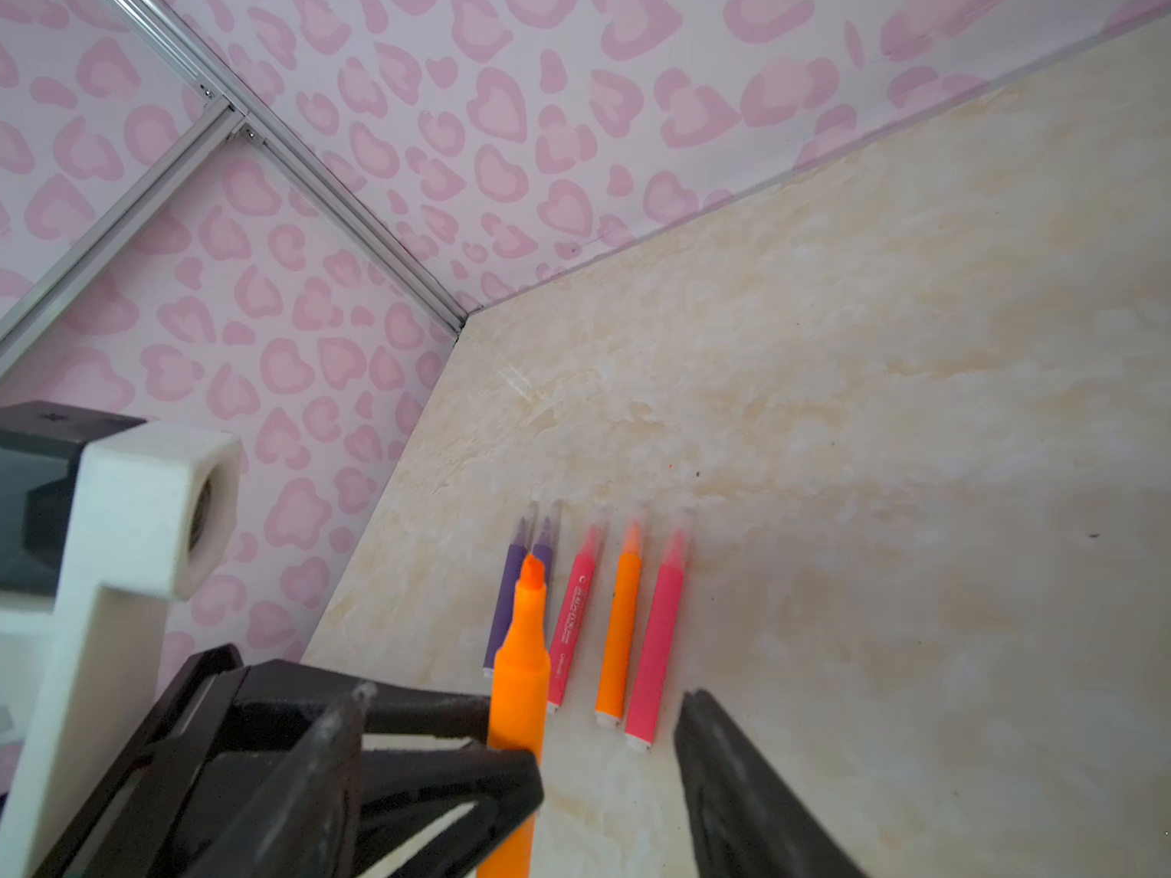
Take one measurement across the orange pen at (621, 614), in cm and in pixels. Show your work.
Actual span ≈ 13.2 cm
Endpoints: (607, 724), (634, 512)
Span in pixels = √((634 - 607)² + (724 - 512)²) = 214 px
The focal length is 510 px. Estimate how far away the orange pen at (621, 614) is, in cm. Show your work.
Depth = focal length × actual span / span in pixels = 510 × 13.2 / 214 = 31.5 cm
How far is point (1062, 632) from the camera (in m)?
0.202
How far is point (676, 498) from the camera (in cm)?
36.0
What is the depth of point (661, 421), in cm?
40.9
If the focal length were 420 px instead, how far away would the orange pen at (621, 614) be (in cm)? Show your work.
Depth = focal length × actual span / span in pixels = 420 × 13.2 / 214 = 25.9 cm
